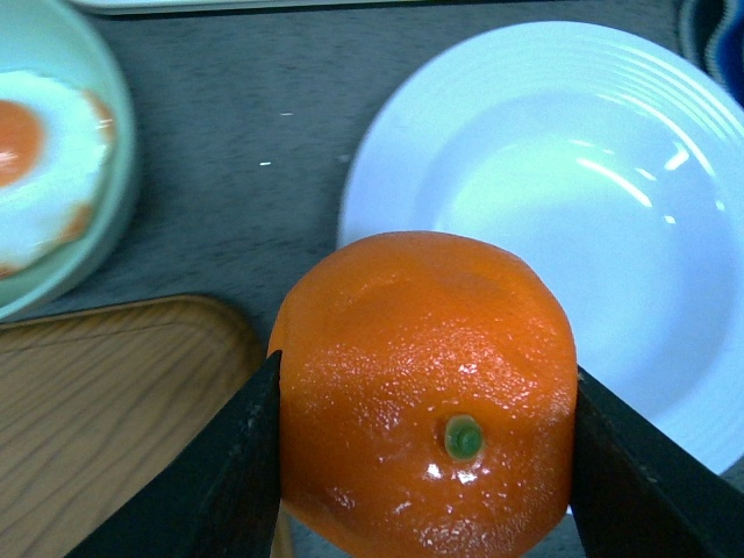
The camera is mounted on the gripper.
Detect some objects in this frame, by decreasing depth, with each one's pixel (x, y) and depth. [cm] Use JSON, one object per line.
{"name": "white plate", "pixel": [601, 158], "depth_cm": 23.6}
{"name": "fried egg", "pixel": [56, 137], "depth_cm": 19.2}
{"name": "wooden tray", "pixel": [94, 405], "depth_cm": 19.1}
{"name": "light green bowl", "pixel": [49, 37], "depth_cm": 18.1}

